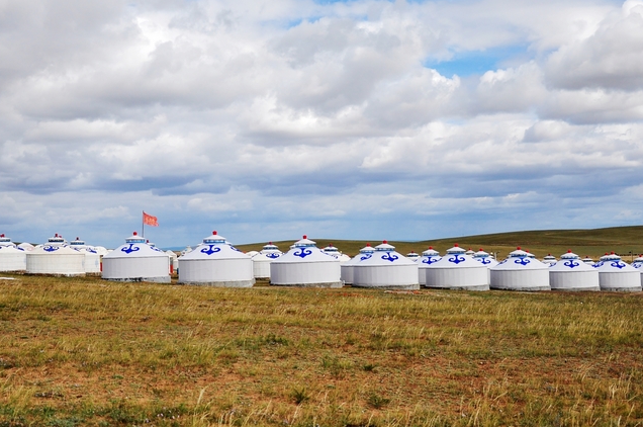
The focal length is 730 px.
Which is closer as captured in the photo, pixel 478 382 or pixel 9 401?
pixel 9 401

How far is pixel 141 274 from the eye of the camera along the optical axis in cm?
6162

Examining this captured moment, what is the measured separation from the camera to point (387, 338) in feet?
84.5

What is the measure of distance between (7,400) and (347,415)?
692 cm

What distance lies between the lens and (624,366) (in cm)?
2275

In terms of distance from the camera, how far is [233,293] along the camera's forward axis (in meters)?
42.6

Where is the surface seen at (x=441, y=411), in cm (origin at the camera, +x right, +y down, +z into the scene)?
(261, 432, 1607)

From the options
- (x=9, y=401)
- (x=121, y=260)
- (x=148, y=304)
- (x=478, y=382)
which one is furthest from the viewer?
(x=121, y=260)

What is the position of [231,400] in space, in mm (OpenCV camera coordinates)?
(-1968, 4049, 15757)

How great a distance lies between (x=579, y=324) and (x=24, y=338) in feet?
74.0

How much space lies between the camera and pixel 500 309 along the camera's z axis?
39.3 m

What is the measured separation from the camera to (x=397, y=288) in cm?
6369

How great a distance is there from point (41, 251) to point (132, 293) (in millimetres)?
39505

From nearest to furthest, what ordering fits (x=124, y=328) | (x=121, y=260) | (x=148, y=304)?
(x=124, y=328) < (x=148, y=304) < (x=121, y=260)

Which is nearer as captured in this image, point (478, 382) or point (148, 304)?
point (478, 382)

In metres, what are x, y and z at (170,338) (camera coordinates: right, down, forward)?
(-4.97, 4.11, 23.76)

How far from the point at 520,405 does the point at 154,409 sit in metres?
8.30

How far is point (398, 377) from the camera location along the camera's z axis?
770 inches

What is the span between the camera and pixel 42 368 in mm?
18323

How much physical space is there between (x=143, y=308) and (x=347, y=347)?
12204mm

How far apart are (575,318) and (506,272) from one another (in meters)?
37.0

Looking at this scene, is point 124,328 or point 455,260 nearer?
point 124,328

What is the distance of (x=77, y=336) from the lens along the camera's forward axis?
923 inches
